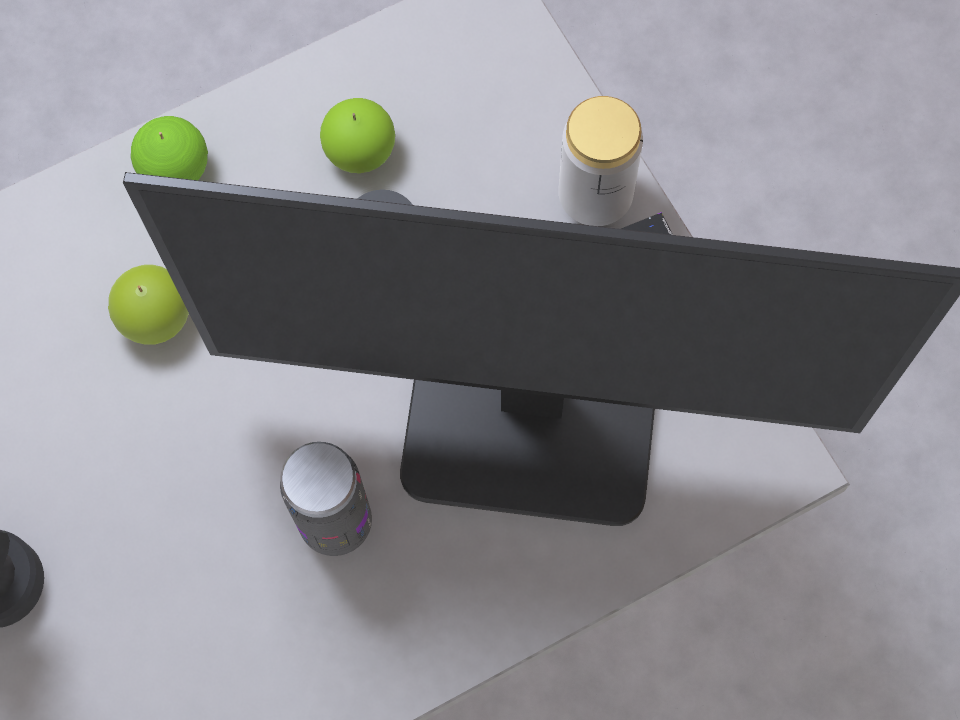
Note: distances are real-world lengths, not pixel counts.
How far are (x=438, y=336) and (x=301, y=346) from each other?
0.13m

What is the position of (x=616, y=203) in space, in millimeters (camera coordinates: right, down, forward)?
(125, -143, 1495)

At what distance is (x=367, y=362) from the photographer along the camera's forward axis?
1358mm

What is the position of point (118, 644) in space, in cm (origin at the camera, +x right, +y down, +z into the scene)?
(-31.4, 24.7, 141.7)

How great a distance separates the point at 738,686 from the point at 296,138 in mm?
980

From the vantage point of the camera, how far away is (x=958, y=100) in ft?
7.85

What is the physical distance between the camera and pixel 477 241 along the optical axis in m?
1.09

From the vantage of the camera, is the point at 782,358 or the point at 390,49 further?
the point at 390,49

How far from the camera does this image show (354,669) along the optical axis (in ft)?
4.62

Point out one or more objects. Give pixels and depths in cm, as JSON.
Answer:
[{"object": "jar", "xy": [600, 160], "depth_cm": 141.4}]

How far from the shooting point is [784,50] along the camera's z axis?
7.947 ft

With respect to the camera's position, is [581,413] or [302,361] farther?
[581,413]

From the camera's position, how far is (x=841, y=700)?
2.11 metres

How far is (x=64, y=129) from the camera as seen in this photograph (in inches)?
94.27

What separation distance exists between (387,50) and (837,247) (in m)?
0.94

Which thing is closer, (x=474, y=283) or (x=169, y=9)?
(x=474, y=283)

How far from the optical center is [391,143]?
152.9 cm

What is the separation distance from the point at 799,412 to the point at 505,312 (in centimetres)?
28.5
